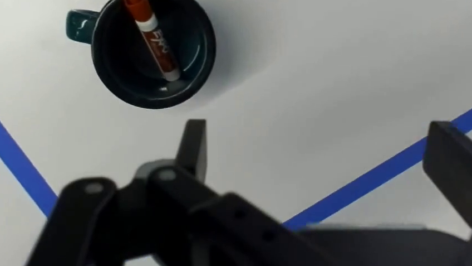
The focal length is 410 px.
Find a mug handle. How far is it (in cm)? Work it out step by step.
Position in the image: (82, 18)
Edges: (77, 40), (84, 9)
Apparent size = sqrt((84 - 77)^2 + (40 - 9)^2) = 32 px
Real size: about 2.7 cm
Distance = focal length * real size / apparent size = 410 * 2.7 / 32 = 34.6 cm
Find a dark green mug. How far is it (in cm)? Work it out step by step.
Position in the image: (104, 29)
Edges: (95, 68), (210, 23)
Apparent size = sqrt((210 - 95)^2 + (68 - 23)^2) = 123 px
Real size: about 10.1 cm
Distance = focal length * real size / apparent size = 410 * 10.1 / 123 = 33.7 cm
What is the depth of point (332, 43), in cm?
44.3
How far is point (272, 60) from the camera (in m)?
0.44
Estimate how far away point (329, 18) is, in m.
0.44
